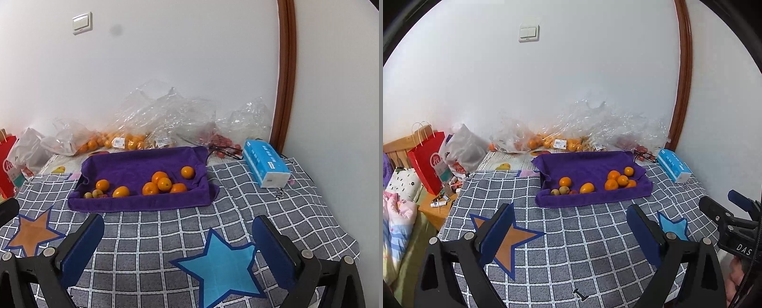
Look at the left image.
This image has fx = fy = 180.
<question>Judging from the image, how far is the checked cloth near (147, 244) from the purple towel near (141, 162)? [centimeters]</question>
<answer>28.5</answer>
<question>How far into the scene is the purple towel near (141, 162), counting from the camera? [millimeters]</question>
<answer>525</answer>
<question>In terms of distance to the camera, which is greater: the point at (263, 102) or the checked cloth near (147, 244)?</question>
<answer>point at (263, 102)</answer>
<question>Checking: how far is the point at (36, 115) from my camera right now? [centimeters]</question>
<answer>58.6</answer>
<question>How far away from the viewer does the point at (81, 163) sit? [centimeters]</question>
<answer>52.2</answer>
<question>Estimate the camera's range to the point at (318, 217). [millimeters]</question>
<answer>324</answer>
